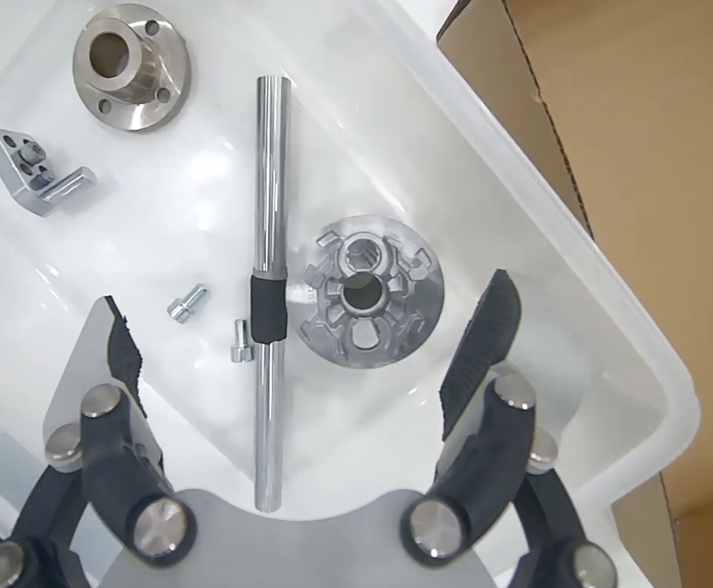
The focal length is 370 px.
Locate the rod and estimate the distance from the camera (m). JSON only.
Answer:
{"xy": [270, 178], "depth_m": 0.173}

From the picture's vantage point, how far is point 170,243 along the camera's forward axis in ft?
0.63

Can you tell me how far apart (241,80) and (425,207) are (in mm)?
111

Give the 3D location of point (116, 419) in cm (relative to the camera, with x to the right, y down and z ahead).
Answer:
(-4.9, 2.7, 7.5)

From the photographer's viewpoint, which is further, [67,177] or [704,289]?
[704,289]

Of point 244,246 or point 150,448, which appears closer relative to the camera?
point 150,448

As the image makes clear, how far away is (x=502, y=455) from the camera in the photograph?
75 millimetres

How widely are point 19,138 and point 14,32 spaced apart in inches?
2.21

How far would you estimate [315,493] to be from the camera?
0.763ft

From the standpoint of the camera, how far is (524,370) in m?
0.09

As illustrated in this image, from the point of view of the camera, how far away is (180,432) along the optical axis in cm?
22.0

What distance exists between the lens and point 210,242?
0.630ft

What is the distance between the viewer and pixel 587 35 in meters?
0.17

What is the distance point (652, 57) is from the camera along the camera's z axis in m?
0.17

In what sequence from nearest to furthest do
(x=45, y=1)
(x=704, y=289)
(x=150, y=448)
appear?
(x=150, y=448) < (x=45, y=1) < (x=704, y=289)

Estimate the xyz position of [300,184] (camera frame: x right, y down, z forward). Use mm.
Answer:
(-28, -53, 187)

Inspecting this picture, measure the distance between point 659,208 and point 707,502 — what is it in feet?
0.62

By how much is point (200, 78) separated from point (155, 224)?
79mm

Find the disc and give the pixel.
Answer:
(364, 301)
